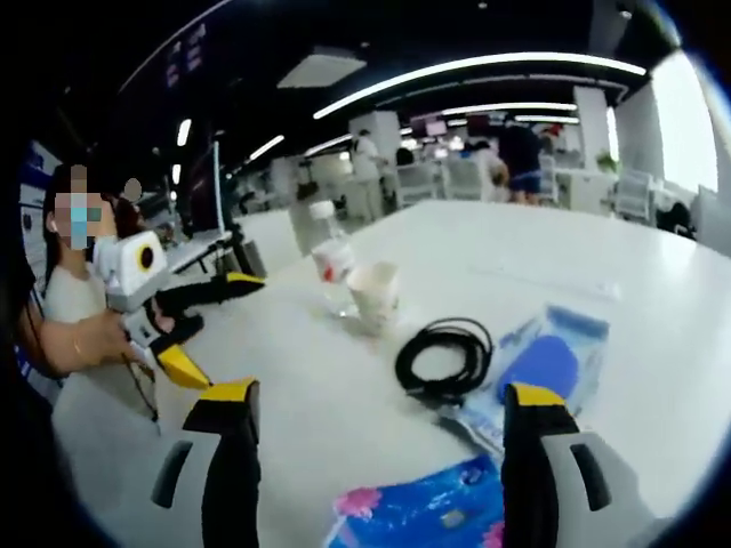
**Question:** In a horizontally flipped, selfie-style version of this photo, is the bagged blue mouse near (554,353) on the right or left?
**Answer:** left

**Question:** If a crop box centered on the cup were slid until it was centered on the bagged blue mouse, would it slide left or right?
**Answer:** right

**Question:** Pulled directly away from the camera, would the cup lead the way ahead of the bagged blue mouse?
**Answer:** yes

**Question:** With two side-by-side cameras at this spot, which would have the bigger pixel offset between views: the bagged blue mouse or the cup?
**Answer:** the bagged blue mouse

